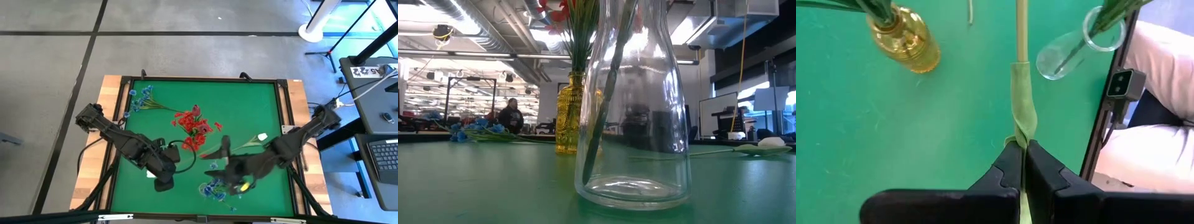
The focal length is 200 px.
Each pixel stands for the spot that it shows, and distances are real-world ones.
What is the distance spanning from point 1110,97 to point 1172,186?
526 millimetres

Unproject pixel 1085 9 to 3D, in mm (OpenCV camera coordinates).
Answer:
(160, -188, 360)

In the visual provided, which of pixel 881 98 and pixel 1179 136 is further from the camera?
pixel 1179 136

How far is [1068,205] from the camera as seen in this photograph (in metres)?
0.047

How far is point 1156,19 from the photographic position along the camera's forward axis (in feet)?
3.769

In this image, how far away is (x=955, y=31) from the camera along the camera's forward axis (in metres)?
0.333

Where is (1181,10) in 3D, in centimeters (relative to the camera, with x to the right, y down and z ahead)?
(108.4, -60.4, 117.3)

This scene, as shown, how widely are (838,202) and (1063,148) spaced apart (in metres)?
0.383

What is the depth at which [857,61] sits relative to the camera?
1.040 feet

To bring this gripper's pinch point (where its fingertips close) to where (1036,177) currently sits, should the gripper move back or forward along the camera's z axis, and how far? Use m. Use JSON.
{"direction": "back", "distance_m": 0.040}

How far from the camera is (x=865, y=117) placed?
320 millimetres

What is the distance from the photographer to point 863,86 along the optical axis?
319 mm

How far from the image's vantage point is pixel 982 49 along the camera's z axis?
0.339 metres

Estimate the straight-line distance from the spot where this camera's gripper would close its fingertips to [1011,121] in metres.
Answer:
0.240

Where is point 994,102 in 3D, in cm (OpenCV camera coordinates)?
(-0.4, -2.0, 34.6)

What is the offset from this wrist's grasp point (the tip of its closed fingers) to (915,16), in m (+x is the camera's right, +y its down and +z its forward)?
(-0.102, -0.128, 0.115)

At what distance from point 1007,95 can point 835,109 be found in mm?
277

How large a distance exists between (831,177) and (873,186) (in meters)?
0.065

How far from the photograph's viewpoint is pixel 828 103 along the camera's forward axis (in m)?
0.313

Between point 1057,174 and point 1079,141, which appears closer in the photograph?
point 1057,174

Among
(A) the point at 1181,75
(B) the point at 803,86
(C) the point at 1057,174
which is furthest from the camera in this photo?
(A) the point at 1181,75

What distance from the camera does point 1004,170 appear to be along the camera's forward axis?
0.070 meters

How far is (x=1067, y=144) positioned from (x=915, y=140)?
264mm

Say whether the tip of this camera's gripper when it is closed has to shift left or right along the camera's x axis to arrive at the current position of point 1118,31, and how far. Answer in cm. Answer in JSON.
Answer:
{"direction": "right", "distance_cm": 11.2}

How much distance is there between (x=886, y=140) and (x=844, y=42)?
0.167 metres

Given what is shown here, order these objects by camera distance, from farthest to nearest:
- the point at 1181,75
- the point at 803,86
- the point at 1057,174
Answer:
the point at 1181,75 → the point at 803,86 → the point at 1057,174

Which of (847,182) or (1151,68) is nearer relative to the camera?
(847,182)
